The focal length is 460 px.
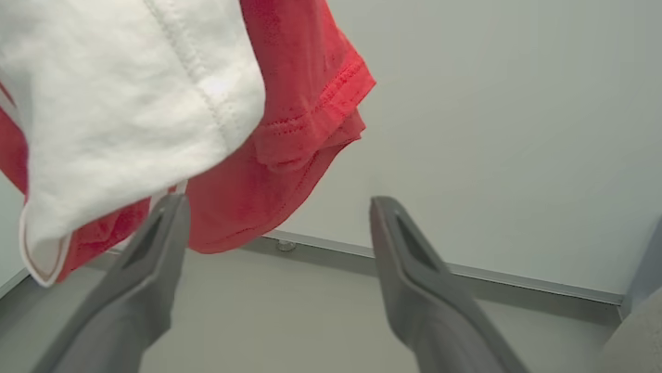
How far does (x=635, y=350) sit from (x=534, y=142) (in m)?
0.28

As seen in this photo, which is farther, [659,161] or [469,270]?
[469,270]

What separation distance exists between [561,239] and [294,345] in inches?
15.62

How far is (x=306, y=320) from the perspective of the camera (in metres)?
0.71

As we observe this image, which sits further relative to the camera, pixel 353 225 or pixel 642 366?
pixel 353 225

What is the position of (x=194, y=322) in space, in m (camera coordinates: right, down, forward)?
(-0.213, 0.214, 0.695)

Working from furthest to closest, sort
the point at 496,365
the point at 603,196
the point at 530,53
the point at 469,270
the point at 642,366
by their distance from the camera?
1. the point at 469,270
2. the point at 603,196
3. the point at 530,53
4. the point at 642,366
5. the point at 496,365

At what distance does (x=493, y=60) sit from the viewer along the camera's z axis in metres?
0.57

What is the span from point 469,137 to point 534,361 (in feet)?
1.04

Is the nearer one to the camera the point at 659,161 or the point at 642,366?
the point at 642,366

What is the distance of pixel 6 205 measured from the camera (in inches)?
23.99

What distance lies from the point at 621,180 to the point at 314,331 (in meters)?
0.45

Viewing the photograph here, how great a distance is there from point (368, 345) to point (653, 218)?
399mm

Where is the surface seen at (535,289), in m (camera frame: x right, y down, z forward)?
(0.296, 0.150, 0.717)

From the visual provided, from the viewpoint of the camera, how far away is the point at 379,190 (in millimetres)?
690

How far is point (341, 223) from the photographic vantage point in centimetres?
73.9

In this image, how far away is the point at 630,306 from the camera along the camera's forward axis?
2.188ft

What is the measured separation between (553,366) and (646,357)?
30.4 cm

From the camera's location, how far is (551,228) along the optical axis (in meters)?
0.66

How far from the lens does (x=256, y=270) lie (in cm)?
79.7

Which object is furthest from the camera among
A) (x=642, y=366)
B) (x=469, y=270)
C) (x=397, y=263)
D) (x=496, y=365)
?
(x=469, y=270)

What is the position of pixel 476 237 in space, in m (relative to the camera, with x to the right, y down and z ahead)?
(0.206, 0.073, 0.694)

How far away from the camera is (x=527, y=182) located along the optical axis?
0.64m
